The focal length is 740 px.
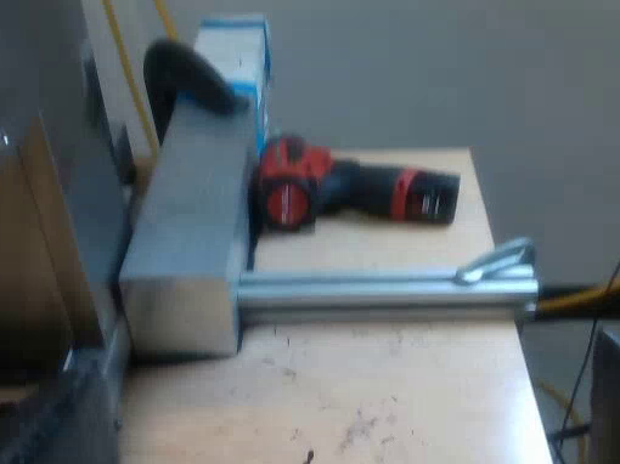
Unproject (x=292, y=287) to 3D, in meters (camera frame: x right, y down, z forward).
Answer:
(-0.014, 0.045, 0.601)

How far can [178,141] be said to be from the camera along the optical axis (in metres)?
0.697

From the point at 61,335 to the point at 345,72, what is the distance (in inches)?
30.39

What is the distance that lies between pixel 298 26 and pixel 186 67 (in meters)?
0.443

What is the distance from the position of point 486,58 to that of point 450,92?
76 mm

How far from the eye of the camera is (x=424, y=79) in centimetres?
117.7

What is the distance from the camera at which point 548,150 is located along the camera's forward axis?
124.8cm

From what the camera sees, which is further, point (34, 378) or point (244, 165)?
point (244, 165)

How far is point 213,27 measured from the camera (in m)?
0.922

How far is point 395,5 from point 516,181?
15.04 inches

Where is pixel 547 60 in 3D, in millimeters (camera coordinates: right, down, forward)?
(367, -266, 1149)

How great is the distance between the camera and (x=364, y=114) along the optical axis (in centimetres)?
121.5

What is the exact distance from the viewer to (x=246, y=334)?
60.7 cm

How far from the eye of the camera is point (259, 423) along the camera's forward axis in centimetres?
53.1

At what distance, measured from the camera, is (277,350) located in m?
0.590

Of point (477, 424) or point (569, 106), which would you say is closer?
point (477, 424)
